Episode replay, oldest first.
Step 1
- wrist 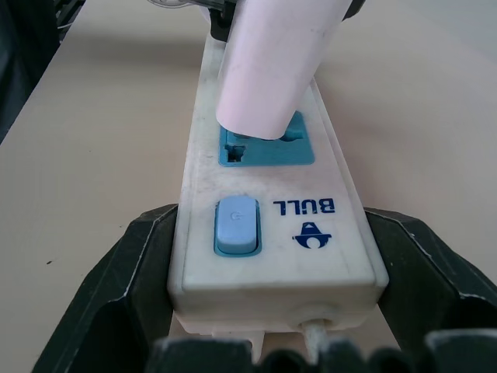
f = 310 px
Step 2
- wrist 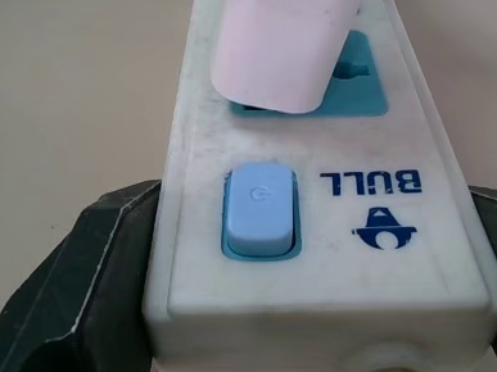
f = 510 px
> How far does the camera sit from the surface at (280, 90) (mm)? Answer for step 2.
92
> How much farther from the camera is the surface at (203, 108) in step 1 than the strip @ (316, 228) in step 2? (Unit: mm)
41
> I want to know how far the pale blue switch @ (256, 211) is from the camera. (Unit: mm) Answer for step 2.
81
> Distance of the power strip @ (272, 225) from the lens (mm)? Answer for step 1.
84
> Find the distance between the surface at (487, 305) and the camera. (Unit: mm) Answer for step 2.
73
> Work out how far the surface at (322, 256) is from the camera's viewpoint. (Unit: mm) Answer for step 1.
77
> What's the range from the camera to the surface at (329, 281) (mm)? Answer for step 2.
76
